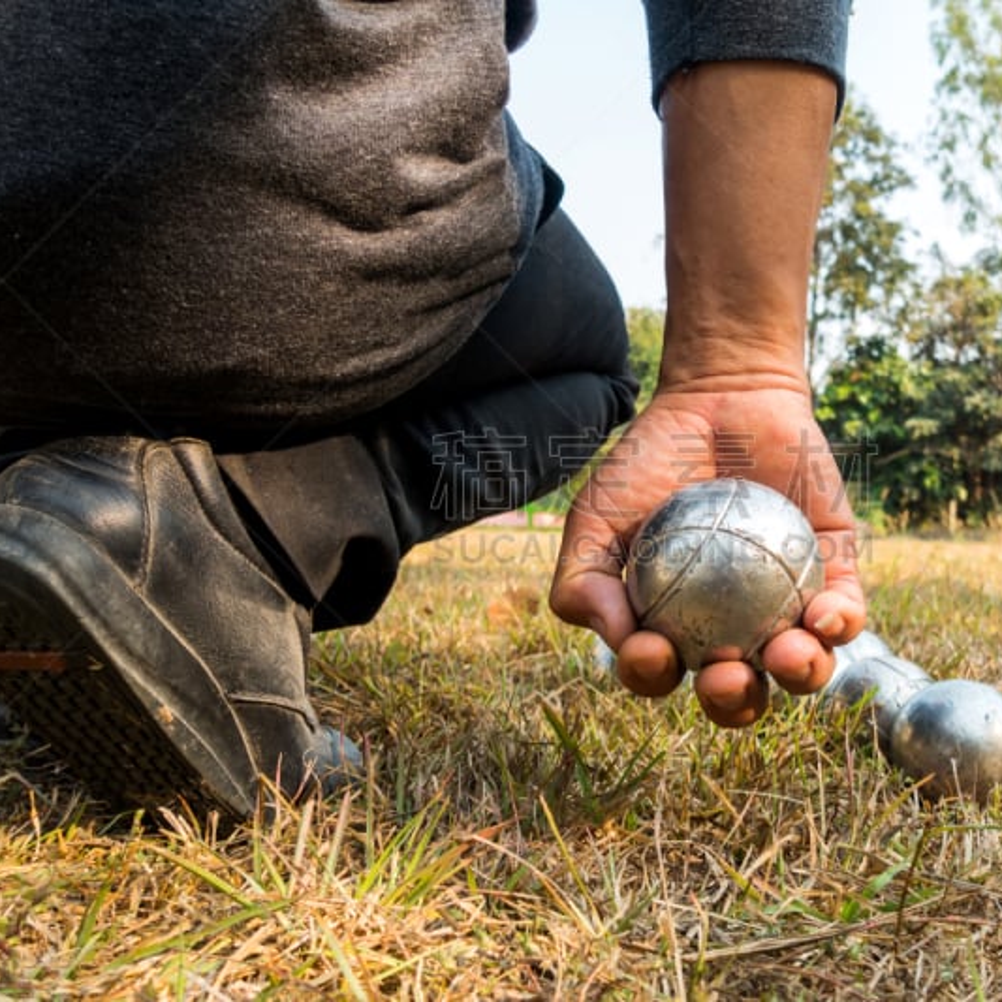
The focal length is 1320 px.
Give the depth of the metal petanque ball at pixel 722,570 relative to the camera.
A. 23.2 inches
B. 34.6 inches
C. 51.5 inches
A
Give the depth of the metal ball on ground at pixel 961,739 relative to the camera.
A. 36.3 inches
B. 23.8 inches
B
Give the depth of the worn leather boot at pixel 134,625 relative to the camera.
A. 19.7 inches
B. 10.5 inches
A
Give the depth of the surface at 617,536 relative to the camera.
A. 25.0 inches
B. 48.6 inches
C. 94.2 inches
A
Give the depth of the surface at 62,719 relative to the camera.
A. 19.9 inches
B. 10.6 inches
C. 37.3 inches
A
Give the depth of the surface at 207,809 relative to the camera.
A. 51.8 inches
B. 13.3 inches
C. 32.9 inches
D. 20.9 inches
D
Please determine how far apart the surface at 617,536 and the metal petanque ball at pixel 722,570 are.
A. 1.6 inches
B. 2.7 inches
B
